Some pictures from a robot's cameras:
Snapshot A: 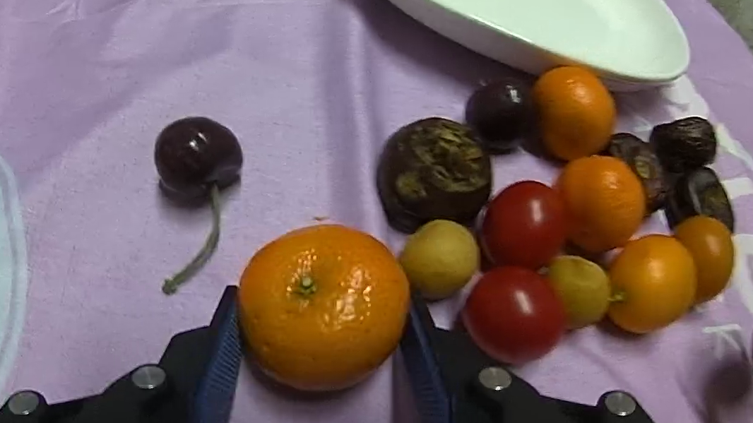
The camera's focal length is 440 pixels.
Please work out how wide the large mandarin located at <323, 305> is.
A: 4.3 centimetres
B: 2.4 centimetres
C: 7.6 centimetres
A: 4.3 centimetres

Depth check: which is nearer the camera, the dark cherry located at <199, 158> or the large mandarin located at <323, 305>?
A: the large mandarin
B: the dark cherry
A: the large mandarin

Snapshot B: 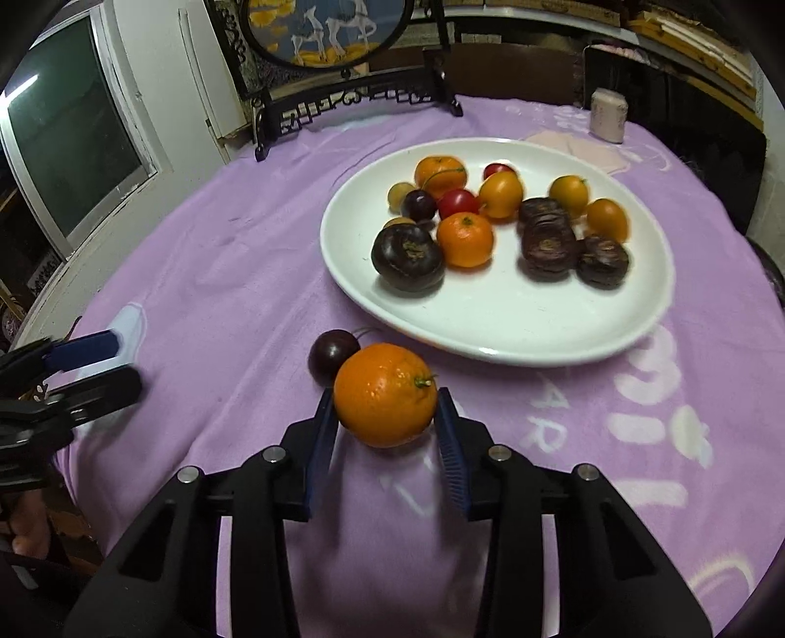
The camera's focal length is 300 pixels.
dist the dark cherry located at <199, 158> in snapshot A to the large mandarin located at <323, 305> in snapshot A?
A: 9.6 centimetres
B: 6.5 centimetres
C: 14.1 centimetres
B: 6.5 centimetres

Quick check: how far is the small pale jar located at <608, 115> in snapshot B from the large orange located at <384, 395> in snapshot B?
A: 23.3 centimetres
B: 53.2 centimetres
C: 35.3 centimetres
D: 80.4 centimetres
B: 53.2 centimetres

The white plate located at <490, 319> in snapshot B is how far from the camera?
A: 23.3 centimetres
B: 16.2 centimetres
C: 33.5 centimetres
B: 16.2 centimetres

